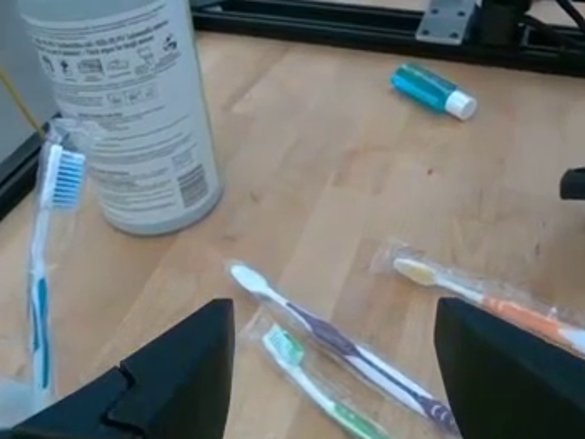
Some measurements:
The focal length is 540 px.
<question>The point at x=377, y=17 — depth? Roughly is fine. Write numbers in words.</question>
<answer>Sixty-four centimetres.</answer>
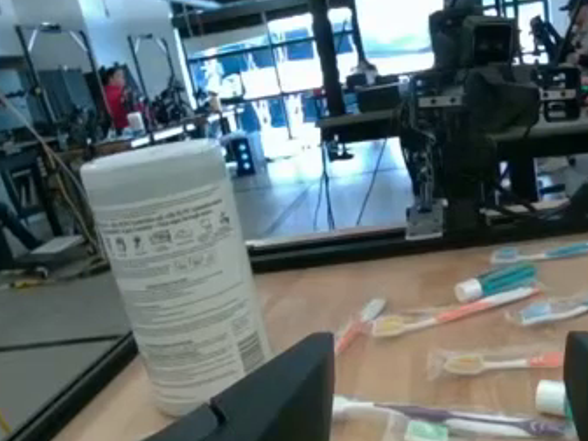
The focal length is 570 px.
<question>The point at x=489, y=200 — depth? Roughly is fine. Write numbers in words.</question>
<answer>Seventy-five centimetres.</answer>
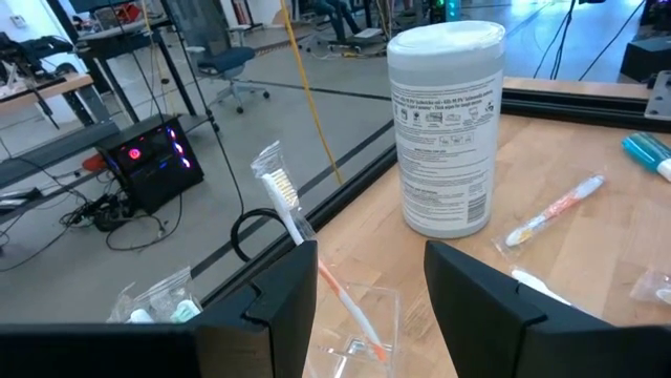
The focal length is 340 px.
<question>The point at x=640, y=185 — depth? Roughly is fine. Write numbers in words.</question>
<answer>Forty centimetres.</answer>
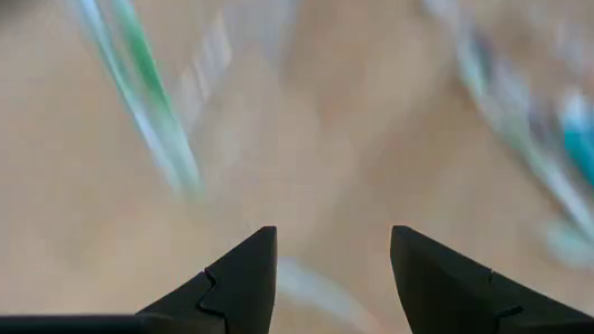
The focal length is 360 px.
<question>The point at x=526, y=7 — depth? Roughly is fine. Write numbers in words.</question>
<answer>Thirty-five centimetres.</answer>
